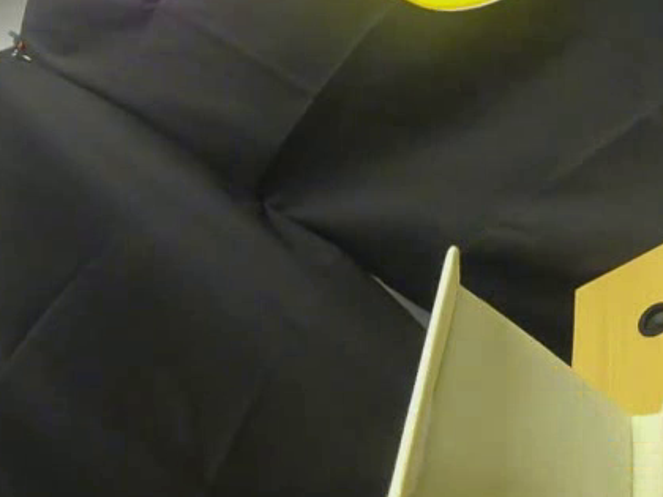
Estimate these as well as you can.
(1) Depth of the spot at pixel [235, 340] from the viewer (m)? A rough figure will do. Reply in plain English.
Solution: Roughly 0.75m.
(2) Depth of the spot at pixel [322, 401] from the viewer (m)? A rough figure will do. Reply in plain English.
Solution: Roughly 0.77m.
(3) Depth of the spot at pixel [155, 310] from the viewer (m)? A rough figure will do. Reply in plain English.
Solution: Roughly 0.72m.
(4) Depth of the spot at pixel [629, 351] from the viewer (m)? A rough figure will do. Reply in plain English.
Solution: Roughly 0.60m.
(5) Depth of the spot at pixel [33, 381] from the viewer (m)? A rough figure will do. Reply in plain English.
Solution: Roughly 0.57m.
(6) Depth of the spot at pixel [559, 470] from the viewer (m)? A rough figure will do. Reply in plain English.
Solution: Roughly 0.21m.
